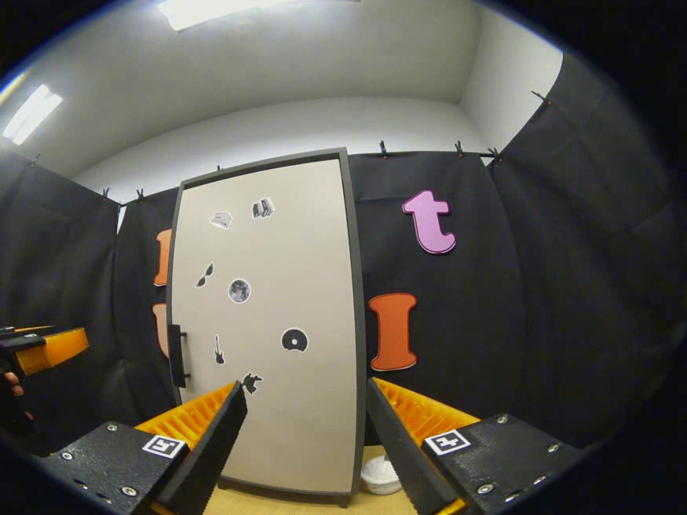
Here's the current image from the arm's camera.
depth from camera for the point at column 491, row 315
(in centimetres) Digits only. 87.7
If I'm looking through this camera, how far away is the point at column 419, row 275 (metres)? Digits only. 0.955
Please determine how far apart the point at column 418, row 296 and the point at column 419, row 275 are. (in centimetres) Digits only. 9.3
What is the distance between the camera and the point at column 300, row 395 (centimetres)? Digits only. 37.0
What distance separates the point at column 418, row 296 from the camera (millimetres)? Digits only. 930
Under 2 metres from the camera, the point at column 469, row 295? Yes.
